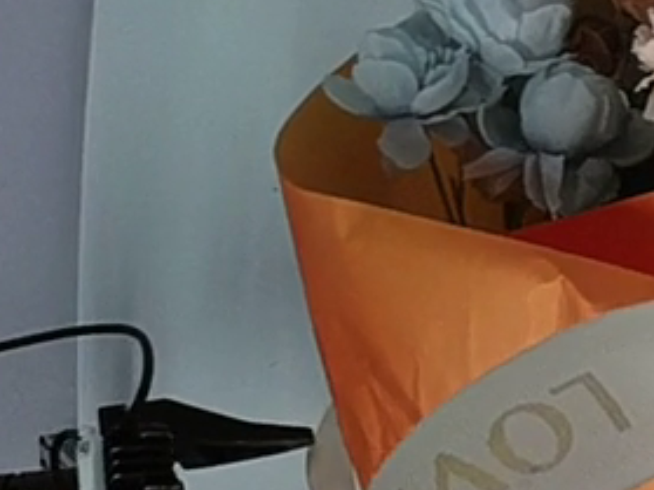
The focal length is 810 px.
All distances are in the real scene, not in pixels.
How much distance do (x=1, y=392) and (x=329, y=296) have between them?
2.031ft

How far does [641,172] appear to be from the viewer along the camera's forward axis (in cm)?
30.3

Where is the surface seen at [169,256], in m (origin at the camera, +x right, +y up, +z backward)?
(-0.129, -0.010, -0.656)

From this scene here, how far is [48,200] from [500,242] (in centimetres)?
64.6

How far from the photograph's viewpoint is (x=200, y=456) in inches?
15.77

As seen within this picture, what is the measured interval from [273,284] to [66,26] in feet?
1.363

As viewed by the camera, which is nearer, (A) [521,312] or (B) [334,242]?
(A) [521,312]

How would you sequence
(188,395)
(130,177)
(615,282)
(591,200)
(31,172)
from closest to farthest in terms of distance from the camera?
(615,282), (591,200), (188,395), (130,177), (31,172)

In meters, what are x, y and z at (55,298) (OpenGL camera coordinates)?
(-0.289, -0.060, -0.827)

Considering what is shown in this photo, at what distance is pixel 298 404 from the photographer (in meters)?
0.526

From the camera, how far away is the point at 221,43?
1.913 feet

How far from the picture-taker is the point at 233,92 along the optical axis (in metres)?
0.571

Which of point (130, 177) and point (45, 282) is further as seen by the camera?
point (45, 282)

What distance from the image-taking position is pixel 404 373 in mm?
300

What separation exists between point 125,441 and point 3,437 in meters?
0.613

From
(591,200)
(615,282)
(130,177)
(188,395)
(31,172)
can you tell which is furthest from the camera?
(31,172)

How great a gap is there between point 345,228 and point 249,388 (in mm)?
308

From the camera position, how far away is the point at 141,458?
29.1cm

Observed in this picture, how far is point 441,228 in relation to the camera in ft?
0.878

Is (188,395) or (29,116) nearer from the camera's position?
(188,395)

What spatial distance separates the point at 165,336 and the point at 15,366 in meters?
0.247

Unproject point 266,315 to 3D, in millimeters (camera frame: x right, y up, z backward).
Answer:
(-42, -48, -552)

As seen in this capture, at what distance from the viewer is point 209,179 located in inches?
23.68
